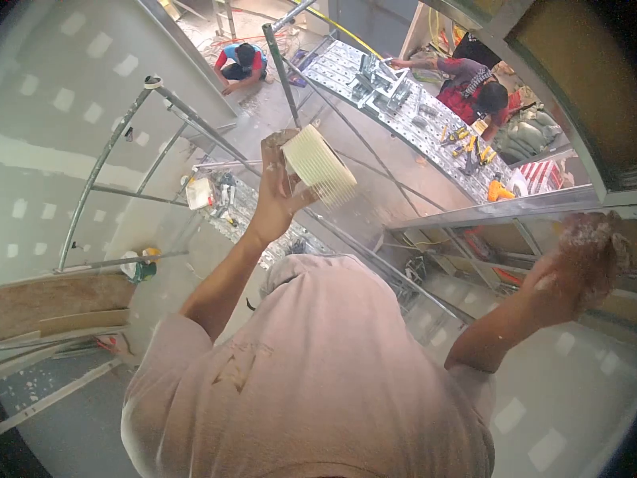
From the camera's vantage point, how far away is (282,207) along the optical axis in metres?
0.32

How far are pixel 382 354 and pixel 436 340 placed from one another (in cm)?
144.8

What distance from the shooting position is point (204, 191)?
4.824ft

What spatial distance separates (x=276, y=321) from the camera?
0.32 metres

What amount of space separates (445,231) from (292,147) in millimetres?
1137

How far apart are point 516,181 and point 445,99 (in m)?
0.69

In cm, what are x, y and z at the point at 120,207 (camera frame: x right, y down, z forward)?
(-184.1, -31.3, 172.9)

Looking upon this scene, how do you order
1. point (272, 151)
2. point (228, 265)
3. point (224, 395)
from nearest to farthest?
point (224, 395) → point (272, 151) → point (228, 265)

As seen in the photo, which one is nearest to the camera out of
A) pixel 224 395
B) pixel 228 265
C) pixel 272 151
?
pixel 224 395

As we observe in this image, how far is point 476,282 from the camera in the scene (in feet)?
3.97

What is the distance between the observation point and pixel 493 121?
116.7 centimetres

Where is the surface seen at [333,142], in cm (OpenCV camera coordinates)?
(15.9, -93.3, 225.3)

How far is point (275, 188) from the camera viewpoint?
329 mm

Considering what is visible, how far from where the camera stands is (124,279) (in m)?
2.12

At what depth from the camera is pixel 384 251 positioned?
2.33 metres

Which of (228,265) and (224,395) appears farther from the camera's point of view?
(228,265)

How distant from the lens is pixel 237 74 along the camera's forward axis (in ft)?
6.58

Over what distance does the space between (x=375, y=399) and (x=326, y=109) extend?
2.47 metres

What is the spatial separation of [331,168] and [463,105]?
1474mm

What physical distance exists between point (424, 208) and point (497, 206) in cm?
108.9

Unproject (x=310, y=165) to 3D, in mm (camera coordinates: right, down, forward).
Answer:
(-10, -93, 304)

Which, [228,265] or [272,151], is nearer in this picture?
[272,151]
